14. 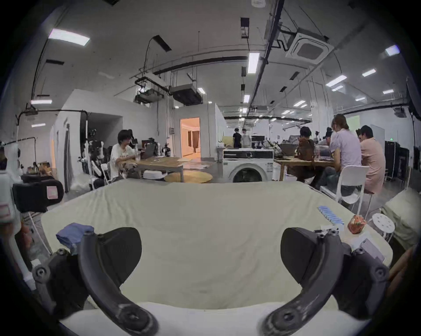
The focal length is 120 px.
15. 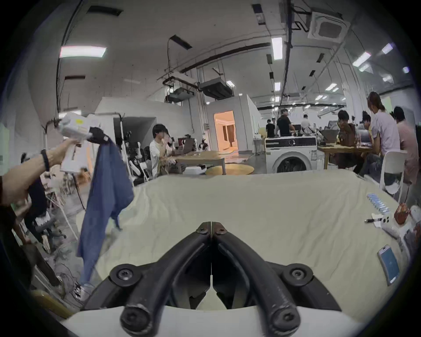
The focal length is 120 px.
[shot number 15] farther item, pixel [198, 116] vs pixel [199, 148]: pixel [198, 116]
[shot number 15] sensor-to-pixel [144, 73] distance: 4.67 metres
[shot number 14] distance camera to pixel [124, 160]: 1.46 metres
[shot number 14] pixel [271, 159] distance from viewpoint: 1.29 metres
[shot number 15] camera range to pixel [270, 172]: 1.28 metres
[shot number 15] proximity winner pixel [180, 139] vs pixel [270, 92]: pixel [180, 139]
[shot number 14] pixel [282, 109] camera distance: 6.91 metres
